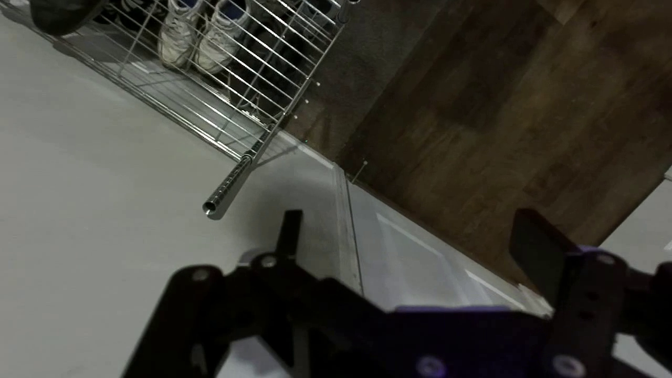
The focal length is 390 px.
> how far between the surface at (69,228) and the post at (228,183)
About 28.9 cm
> Is the post at (228,183) out past 40 cm from the camera?
Yep
> Does the surface at (213,52) appear closer to the camera than the surface at (0,109) in this picture?
Nope
> How far away from the viewer does the surface at (483,83) sit?
About 150.7 cm
> How much farther than the surface at (557,274) is the surface at (369,231) from the camera?
About 102.6 cm
> Which is nearer in depth, the surface at (69,228) or the surface at (450,169)?
The surface at (69,228)
